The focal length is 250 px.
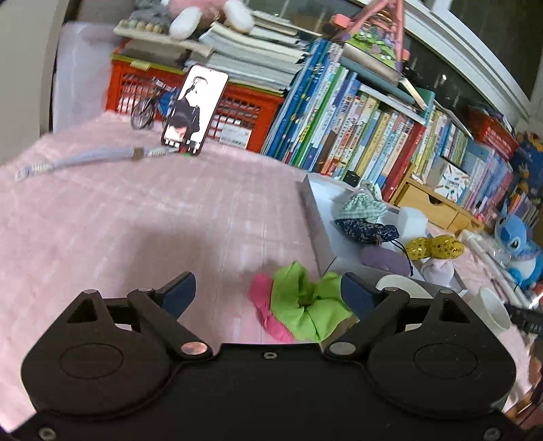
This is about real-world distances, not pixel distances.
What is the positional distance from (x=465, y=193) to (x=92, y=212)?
89.6 cm

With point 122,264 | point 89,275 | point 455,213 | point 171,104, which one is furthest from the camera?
point 455,213

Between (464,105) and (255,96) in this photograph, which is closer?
(255,96)

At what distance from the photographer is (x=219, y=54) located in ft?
1.339

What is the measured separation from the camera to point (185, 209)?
0.300 meters

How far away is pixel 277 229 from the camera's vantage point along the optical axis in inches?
13.25

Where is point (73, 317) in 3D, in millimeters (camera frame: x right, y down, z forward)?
(-70, 37, 64)

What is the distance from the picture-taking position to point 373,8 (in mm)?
429

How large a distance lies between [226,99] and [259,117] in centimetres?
7.5

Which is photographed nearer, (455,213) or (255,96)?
(255,96)

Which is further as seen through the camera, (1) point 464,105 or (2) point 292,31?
(1) point 464,105

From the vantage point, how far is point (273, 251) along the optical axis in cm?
29.9

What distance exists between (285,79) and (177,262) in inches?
15.22

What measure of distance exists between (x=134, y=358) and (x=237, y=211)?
291 millimetres

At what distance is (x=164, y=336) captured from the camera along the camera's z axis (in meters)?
0.062

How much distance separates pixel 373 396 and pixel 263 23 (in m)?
0.557

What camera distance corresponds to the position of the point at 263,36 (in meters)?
0.411

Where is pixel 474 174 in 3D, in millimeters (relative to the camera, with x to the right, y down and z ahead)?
(629, -120, 583)

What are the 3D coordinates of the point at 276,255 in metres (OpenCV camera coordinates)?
(0.008, 0.049, 0.294)

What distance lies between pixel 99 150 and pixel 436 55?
960 millimetres

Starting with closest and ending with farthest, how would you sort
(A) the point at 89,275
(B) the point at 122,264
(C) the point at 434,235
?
1. (A) the point at 89,275
2. (B) the point at 122,264
3. (C) the point at 434,235

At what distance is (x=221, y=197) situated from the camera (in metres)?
0.352

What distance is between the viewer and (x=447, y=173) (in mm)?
578
